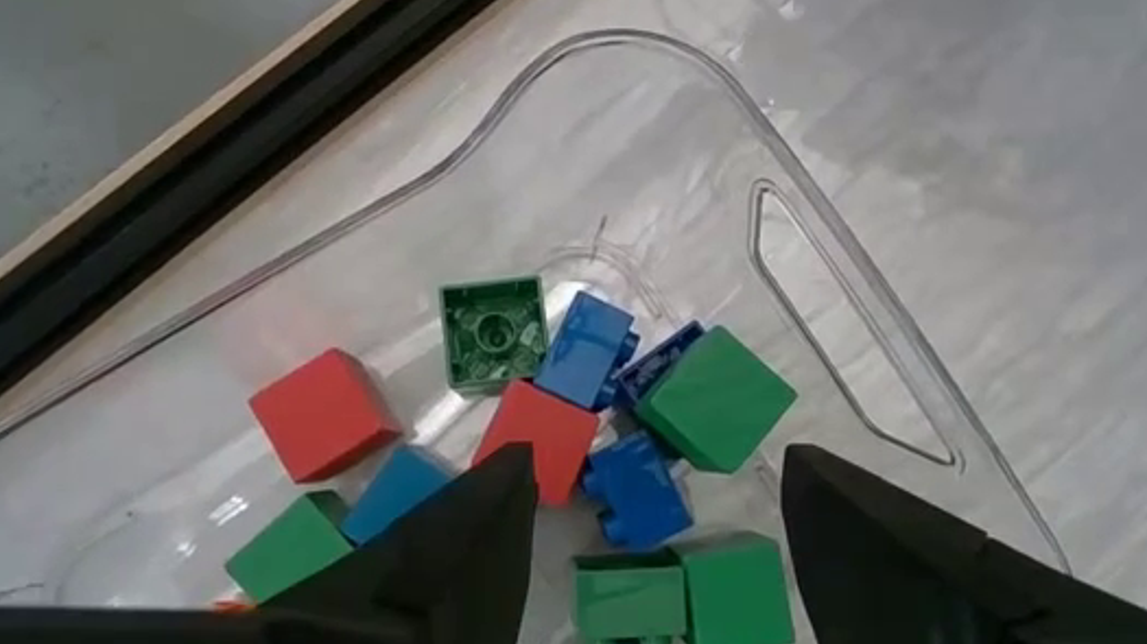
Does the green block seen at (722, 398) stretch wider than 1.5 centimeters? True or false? true
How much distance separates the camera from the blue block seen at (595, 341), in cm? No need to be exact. 20 centimeters
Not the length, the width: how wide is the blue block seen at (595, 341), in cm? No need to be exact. 2 centimeters
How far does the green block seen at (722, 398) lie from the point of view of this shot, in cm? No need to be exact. 19 centimeters
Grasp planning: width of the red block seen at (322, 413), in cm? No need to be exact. 3 centimeters
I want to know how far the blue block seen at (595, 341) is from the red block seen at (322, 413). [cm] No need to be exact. 8 centimeters
